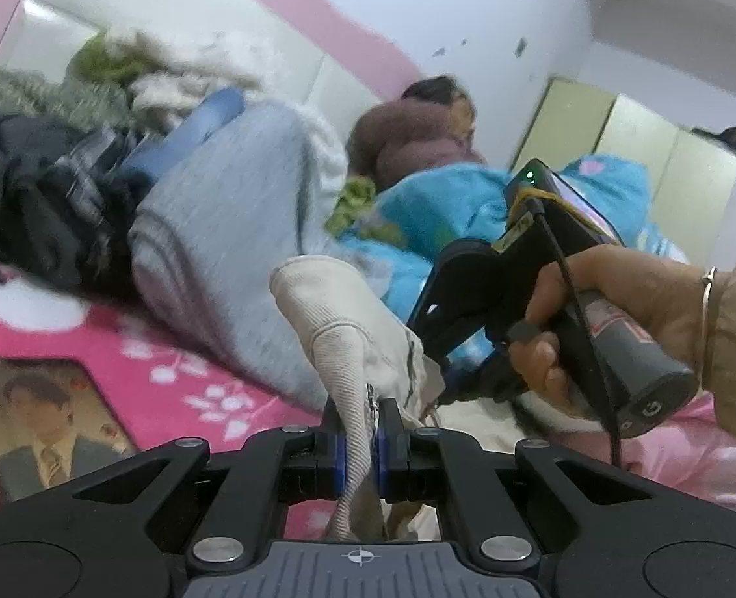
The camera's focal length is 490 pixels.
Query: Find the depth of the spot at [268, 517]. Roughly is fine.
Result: Around 7 centimetres.
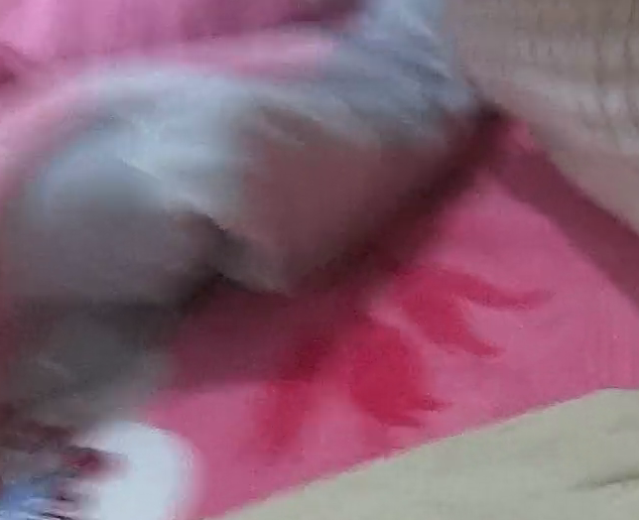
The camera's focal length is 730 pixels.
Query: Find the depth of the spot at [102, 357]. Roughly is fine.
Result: Around 39 centimetres.
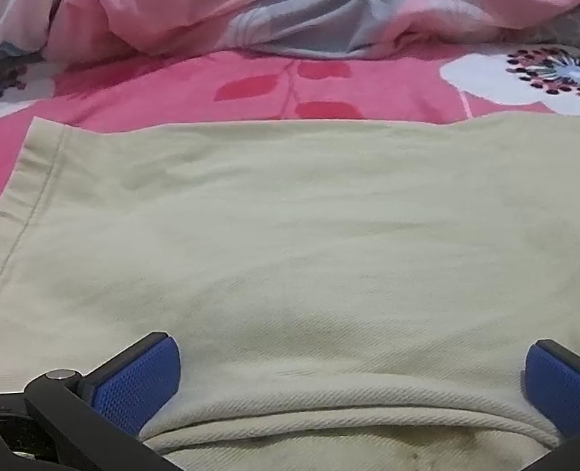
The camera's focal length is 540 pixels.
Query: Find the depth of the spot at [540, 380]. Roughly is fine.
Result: Around 12 centimetres.
